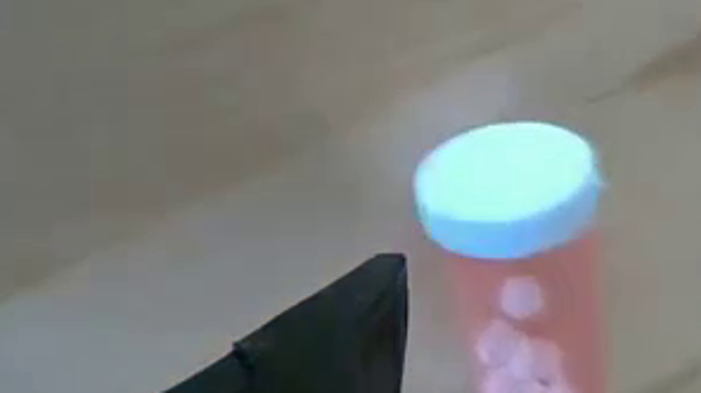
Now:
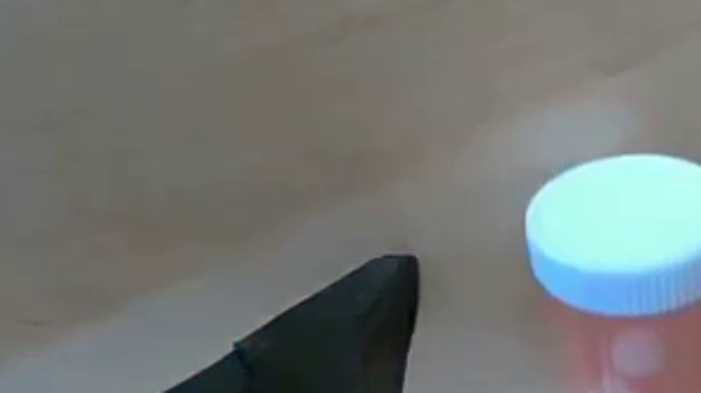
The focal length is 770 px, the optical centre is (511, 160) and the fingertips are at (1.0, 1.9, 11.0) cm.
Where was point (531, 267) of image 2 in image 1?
[422, 222]
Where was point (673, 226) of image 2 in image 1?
[546, 182]
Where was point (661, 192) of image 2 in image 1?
[535, 155]
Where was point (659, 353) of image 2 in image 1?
[540, 295]
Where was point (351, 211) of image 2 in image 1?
[263, 182]
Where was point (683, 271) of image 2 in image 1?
[551, 216]
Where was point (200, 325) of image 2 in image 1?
[127, 290]
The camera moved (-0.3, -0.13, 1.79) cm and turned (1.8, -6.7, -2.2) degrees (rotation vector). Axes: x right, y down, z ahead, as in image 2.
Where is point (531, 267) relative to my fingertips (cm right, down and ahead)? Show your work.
In image 1: (422, 222)
Lens distortion: small
Without the rotation = (422, 222) rotated by (-1.8, 6.7, 2.2) degrees = (510, 244)
Disparity in y = 244 − 267 = -23 px
Pixels from centre = 244 − 160 = 84 px
Depth = (focal length × move down − pixels from centre × move ahead) / disparity = (770 × (-0.13) − 84 × 1.79) / (-23) = (-100.1 − 150.36) / (-23) = -250.46 / (-23) = 10.9 cm
Right of the camera = (x − centre x) × depth / focal length = (531 − 511) × 10.9 / 770 = 0.3 cm
Down from the camera = (y − centre y) × depth / focal length = (267 − 160) × 10.9 / 770 = 1.5 cm
Offset = (right, down, depth) − fingertips = (0.3, 1.5, 10.9) − (1.0, 1.9, 11.0) = (-0.7, -0.4, -0.1) cm
Would closing now pinch that exact spot? yes
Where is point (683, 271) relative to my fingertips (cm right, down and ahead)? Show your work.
In image 1: (551, 216)
Lens distortion: small
Without the rotation = (551, 216) rotated by (-1.8, 6.7, 2.2) degrees = (640, 245)
Disparity in x = 640 − 683 = -43 px
Pixels from centre = 640 − 511 = 129 px
Depth = (focal length × move right − pixels from centre × move ahead) / disparity = (770 × (-0.3) − 129 × 1.79) / (-43) = (-231 − 230.91) / (-43) = -461.91 / (-43) = 10.7 cm
Right of the camera = (x − centre x) × depth / focal length = (683 − 511) × 10.7 / 770 = 2.4 cm
Down from the camera = (y − centre y) × depth / focal length = (271 − 160) × 10.7 / 770 = 1.5 cm
Offset = (right, down, depth) − fingertips = (2.4, 1.5, 10.7) − (1.0, 1.9, 11.0) = (1.4, -0.4, -0.3) cm
Would closing now pinch that exact spot? yes
